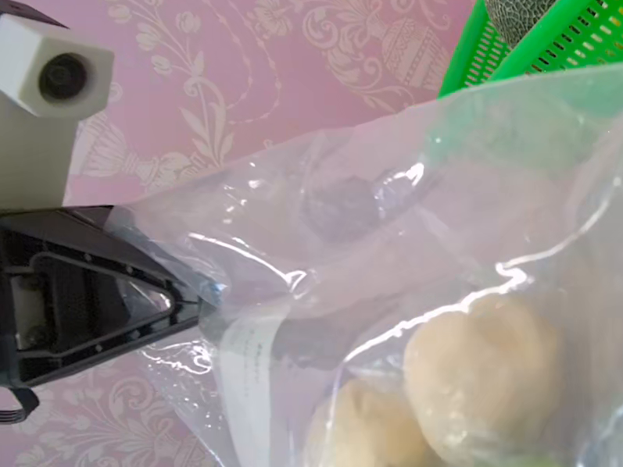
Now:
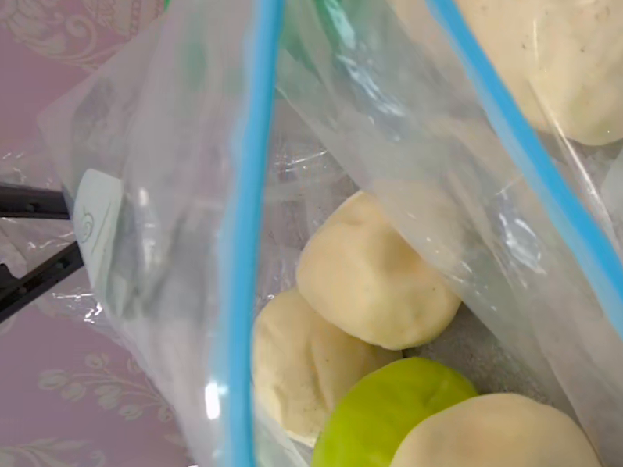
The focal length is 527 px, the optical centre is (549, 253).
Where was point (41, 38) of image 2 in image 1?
[344, 69]
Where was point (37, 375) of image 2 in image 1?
hidden
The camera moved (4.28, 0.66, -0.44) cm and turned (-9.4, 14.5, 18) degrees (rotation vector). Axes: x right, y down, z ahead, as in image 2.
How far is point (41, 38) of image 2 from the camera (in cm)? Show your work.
Match in image 1: (344, 69)
Lens distortion: small, but non-square pixels can throw off triangulation
Depth ≈ 55.8 cm
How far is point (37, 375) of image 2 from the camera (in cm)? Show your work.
Match in image 1: hidden, so can't triangulate
Depth ≈ 57.4 cm
